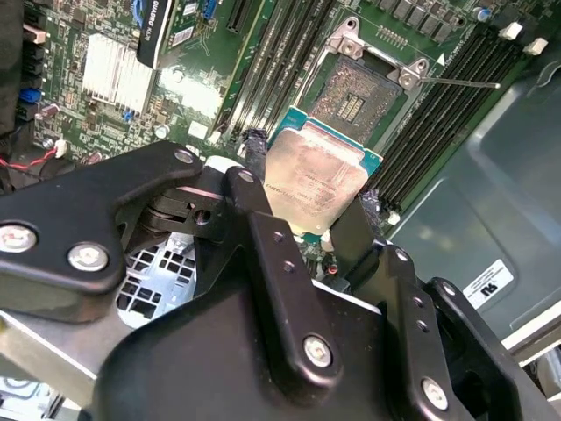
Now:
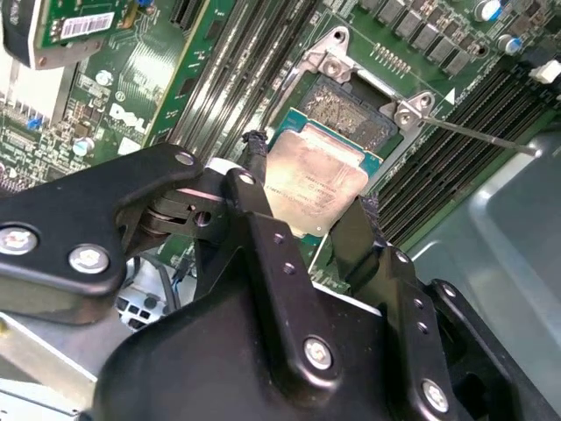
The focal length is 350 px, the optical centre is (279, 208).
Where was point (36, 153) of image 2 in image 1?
[125, 141]
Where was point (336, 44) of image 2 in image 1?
[349, 30]
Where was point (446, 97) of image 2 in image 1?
[438, 61]
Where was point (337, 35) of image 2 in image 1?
[349, 23]
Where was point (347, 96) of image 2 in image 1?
[361, 69]
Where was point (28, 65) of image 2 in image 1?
[152, 66]
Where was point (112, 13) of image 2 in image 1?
[192, 27]
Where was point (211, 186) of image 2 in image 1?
on the gripper
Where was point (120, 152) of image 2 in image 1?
[190, 133]
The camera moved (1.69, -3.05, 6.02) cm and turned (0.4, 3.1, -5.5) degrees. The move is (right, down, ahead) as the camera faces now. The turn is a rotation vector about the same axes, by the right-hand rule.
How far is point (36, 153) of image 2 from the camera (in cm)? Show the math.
In image 1: (125, 141)
Lens distortion: small
Corrected for the turn = (125, 141) rotated by (-0.4, -3.1, 5.5) degrees = (109, 126)
Parallax in x = 109 − 36 = 73 px
Pixels from centre = 109 − 279 = -170 px
Depth = (focal length × move right − pixels from centre × move ahead) / parallax = (350 × 1.69 − (-170) × 6.02) / 73 = (591.5 − (-1023.4)) / 73 = 1614.9 / 73 = 22.1 cm
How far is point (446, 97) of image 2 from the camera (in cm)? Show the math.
In image 1: (438, 61)
Lens distortion: small
Corrected for the turn = (438, 61) rotated by (-0.4, -3.1, 5.5) degrees = (428, 82)
Parallax in x = 428 − 446 = -18 px
Pixels from centre = 428 − 279 = 149 px
Depth = (focal length × move right − pixels from centre × move ahead) / parallax = (350 × 1.69 − 149 × 6.02) / (-18) = (591.5 − 896.98) / (-18) = -305.48 / (-18) = 17.0 cm
